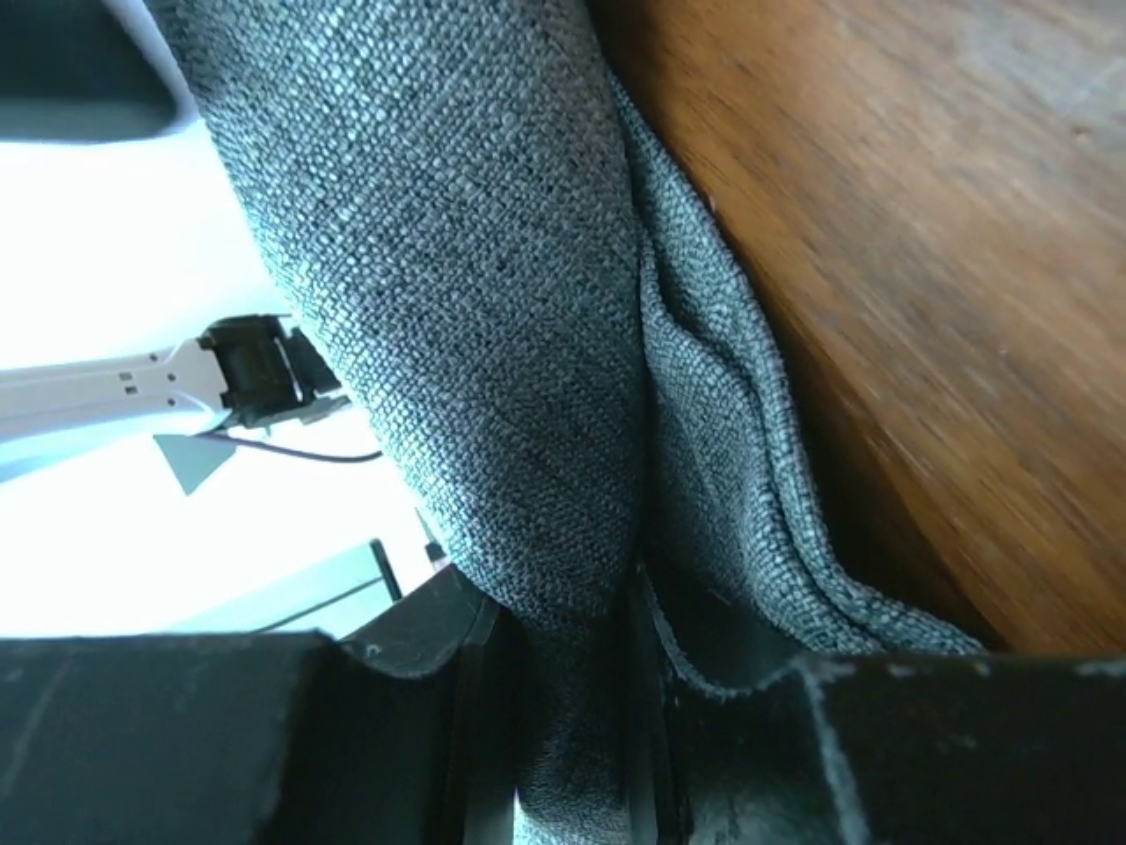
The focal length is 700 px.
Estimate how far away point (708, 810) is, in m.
0.062
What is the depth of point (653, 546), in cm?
11.3
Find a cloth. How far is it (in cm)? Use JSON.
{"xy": [495, 254], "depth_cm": 7.6}
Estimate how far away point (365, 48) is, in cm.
6.6
